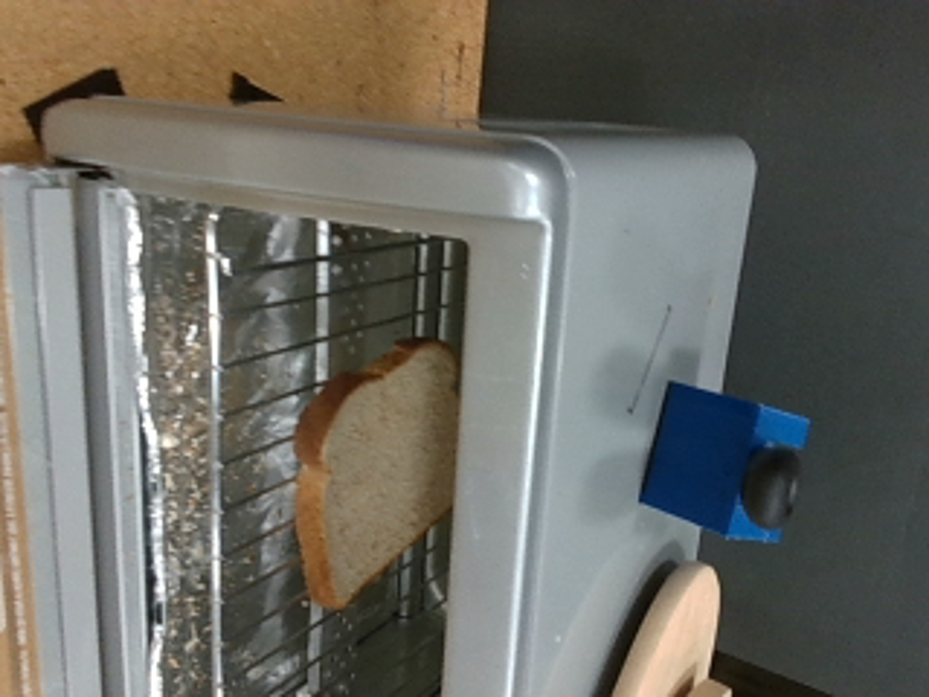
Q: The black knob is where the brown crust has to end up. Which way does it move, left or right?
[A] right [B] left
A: [A]
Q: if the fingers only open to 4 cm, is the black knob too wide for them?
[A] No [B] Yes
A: [A]
